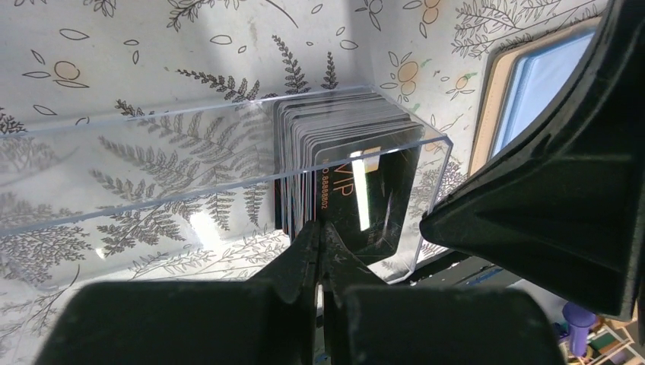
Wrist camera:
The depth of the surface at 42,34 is 114 millimeters.
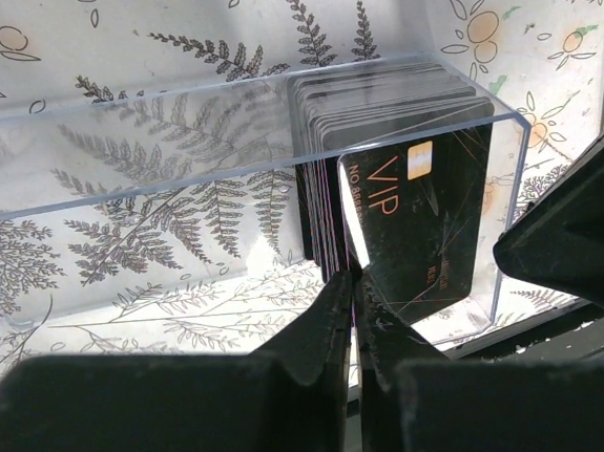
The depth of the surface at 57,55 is 150 millimeters.
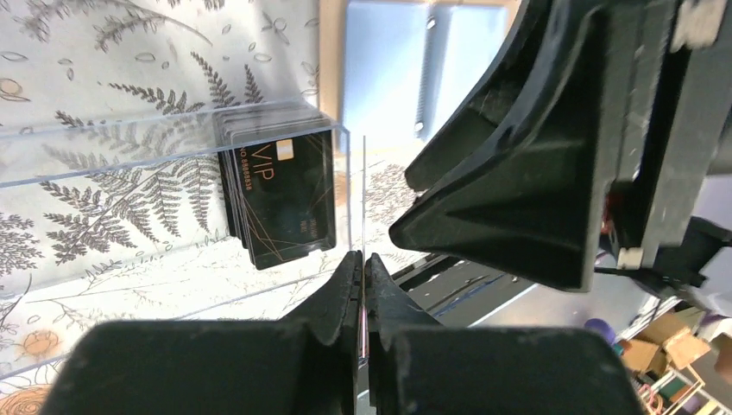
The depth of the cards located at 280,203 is 212 millimeters.
